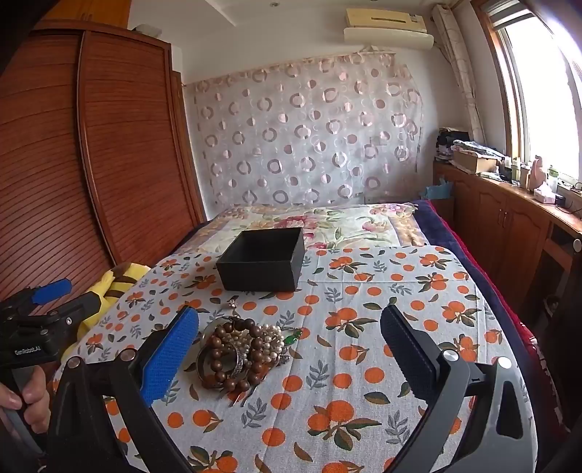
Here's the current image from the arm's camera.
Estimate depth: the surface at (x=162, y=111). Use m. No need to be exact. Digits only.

1.04

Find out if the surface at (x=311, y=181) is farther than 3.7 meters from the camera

No

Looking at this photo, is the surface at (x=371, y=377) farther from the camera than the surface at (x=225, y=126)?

No

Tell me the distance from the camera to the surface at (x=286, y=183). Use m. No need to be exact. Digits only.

2.20

